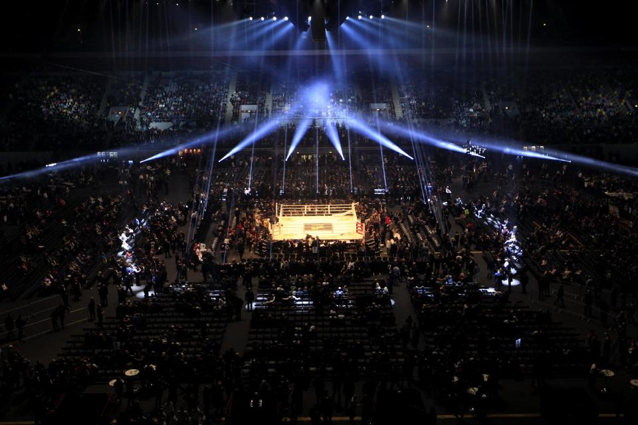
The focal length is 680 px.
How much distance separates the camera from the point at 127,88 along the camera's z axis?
177 feet

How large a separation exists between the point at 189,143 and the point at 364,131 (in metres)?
12.2

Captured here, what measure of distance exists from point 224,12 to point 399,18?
14.1 m

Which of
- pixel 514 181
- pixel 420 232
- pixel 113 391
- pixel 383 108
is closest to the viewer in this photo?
pixel 113 391

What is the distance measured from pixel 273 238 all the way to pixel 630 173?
22.7m

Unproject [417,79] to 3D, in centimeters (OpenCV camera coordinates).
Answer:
(792, -1070, 5472)

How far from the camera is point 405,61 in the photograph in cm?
5588

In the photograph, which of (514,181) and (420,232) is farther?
(514,181)

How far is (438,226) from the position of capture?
32594 millimetres

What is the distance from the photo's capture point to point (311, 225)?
34.2 meters

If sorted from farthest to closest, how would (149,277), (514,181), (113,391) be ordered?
(514,181) → (149,277) → (113,391)

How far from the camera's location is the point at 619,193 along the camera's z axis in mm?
35031

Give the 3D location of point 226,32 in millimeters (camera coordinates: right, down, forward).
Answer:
(-7544, -14734, 55875)

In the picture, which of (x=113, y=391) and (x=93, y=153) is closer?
(x=113, y=391)

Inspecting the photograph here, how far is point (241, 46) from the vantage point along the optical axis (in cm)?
5544

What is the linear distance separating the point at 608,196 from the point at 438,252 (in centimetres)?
1140

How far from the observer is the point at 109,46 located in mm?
54188

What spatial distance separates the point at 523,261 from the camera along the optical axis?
2825 centimetres

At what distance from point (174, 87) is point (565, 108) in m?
30.2

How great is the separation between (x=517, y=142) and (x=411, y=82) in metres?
12.1

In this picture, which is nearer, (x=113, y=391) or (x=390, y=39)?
(x=113, y=391)

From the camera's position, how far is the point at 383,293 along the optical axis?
78.5 ft

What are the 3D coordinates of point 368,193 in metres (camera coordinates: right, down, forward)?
(2.81, -1.07, 38.66)
